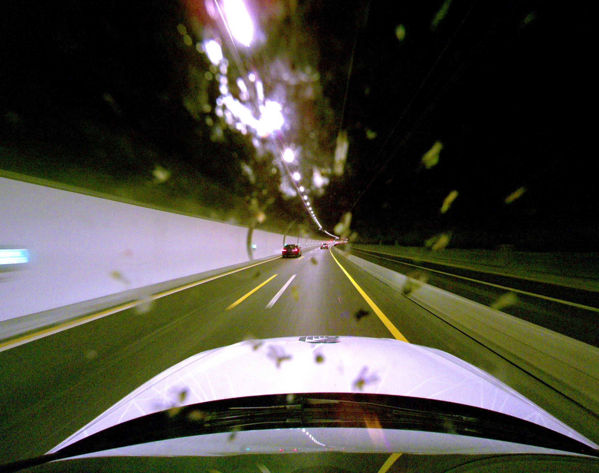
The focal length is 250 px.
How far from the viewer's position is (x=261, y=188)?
19522 millimetres

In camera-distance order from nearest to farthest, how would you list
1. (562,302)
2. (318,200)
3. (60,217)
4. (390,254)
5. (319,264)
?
(562,302), (60,217), (319,264), (390,254), (318,200)

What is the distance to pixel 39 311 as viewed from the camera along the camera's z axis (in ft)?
20.5

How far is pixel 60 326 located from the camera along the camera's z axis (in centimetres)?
516

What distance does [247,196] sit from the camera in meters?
18.6

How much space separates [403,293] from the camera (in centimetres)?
678

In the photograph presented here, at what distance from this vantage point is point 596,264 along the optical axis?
806 cm

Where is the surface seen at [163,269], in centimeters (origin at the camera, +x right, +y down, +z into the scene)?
(-586, 142, 1116)

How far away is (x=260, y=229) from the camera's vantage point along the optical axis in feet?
89.7

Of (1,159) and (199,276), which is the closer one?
(1,159)

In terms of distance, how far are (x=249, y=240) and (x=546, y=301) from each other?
70.7ft

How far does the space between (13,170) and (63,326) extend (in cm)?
354

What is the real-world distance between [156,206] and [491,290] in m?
12.4

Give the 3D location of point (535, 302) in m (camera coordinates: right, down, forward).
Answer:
(5.72, 1.58, 5.60)

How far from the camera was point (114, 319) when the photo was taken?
5605mm

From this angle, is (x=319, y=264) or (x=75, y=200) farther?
(x=319, y=264)

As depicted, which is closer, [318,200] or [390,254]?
[390,254]

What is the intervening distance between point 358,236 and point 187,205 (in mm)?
65075

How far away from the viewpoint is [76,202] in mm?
7329

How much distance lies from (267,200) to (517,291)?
1928cm

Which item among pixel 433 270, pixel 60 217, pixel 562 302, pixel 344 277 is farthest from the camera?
pixel 433 270

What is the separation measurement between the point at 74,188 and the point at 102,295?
3179 millimetres

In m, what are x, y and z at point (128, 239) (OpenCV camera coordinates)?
(-6.13, 0.12, 9.36)
